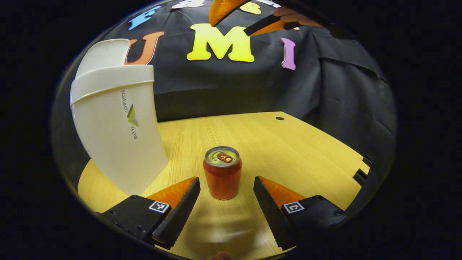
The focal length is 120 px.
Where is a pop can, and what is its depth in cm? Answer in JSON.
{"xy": [223, 172], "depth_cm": 13.9}
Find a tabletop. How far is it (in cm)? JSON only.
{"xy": [288, 144], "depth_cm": 36.9}
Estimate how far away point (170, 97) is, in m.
0.44
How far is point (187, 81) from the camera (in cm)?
42.6
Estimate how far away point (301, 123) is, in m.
0.57
